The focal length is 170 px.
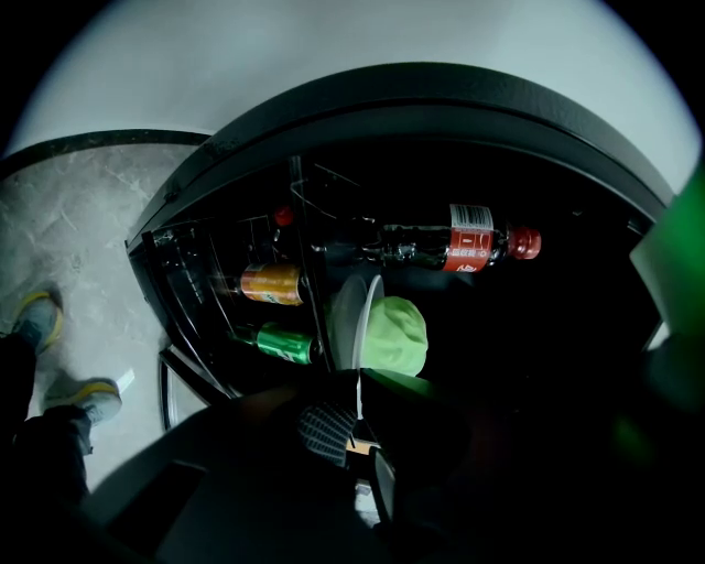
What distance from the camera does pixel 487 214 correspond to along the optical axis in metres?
0.102

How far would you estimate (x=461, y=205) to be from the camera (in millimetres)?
108

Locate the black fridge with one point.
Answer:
(440, 116)

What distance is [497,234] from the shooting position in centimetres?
10.0
